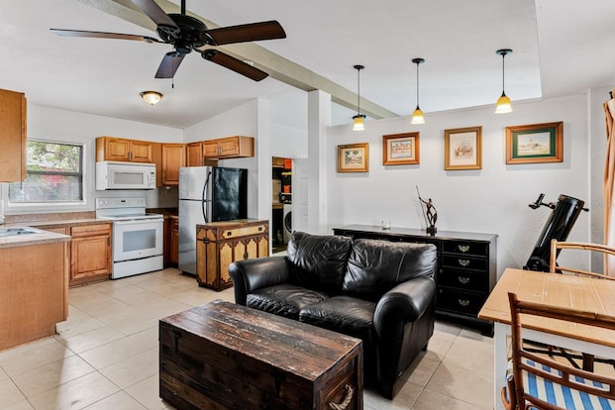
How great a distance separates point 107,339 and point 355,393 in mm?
2439

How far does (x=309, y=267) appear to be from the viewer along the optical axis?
124 inches

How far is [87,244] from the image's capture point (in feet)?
15.5

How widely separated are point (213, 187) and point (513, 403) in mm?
4346

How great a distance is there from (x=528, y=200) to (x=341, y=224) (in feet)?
7.35

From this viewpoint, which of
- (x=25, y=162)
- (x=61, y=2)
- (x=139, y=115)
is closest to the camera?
(x=61, y=2)

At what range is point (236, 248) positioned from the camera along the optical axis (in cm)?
472

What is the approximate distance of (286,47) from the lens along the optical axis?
3.51 m

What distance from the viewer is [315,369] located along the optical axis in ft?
4.97

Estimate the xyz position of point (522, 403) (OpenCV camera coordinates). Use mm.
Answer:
(831, 768, 1271)

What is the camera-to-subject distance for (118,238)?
4951 millimetres

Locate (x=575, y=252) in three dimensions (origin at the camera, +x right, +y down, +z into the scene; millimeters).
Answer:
(2576, 451, 3150)

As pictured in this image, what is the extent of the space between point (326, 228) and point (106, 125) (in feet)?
12.9

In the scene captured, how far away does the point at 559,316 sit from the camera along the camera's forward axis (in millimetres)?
1122

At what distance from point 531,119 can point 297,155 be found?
14.2ft

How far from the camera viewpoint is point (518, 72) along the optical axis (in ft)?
12.9

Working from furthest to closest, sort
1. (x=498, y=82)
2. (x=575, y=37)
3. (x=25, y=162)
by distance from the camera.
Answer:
(x=498, y=82) → (x=25, y=162) → (x=575, y=37)

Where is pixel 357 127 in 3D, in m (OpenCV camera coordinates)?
(0.59, -0.93, 3.94)

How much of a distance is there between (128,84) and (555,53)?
4.43 meters

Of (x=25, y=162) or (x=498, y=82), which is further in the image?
(x=498, y=82)

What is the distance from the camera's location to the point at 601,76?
262 centimetres

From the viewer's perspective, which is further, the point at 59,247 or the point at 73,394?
the point at 59,247
